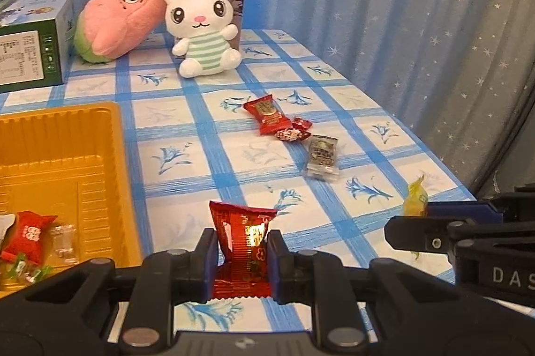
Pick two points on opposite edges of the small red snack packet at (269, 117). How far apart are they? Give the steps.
True span ≈ 6.0 cm
Edge pixels: (257, 98), (277, 130)
Apparent span = √((277 - 257)² + (130 - 98)²) = 38 px
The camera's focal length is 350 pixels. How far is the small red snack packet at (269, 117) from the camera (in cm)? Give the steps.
Distance from the camera = focal length · true span / apparent span = 350 · 6.0 / 38 = 55.3 cm
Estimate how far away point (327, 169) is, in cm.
45.0
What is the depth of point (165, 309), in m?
0.07
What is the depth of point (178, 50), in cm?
61.4
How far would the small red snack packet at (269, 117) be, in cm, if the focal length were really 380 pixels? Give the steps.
Distance from the camera = focal length · true span / apparent span = 380 · 6.0 / 38 = 60.0 cm
